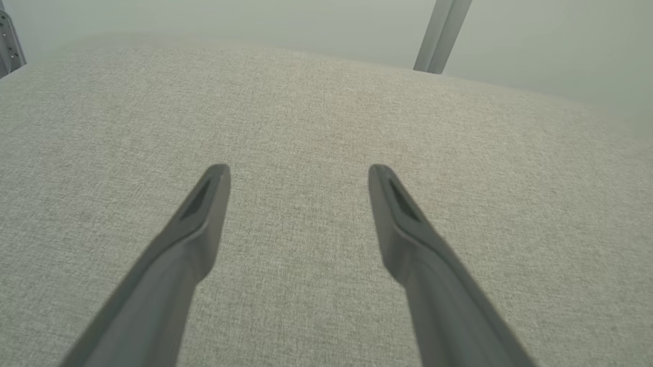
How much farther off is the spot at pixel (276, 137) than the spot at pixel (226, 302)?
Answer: Around 0.097 m.
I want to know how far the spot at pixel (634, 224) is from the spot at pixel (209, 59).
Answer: Around 0.402 m.
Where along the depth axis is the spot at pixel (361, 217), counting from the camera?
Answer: Around 0.233 m.
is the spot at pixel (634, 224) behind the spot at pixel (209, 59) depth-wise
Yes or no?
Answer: No.
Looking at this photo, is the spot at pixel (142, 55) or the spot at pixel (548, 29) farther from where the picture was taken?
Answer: The spot at pixel (548, 29).
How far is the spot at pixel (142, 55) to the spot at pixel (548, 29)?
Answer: Around 0.751 m.
